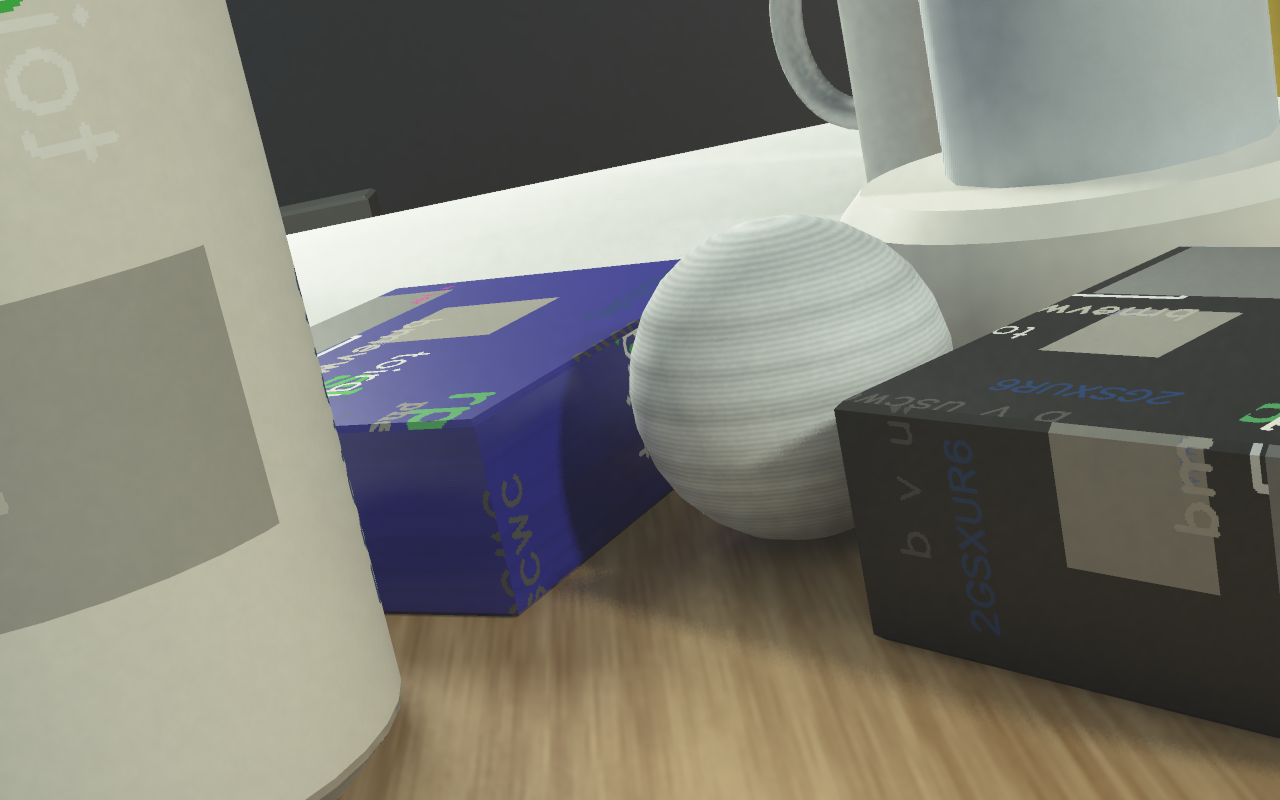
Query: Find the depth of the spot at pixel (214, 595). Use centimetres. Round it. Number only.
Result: 15
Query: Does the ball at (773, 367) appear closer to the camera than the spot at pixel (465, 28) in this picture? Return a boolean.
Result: True
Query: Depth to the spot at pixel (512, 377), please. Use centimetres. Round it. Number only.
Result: 22
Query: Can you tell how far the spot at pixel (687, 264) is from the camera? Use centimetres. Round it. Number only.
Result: 21
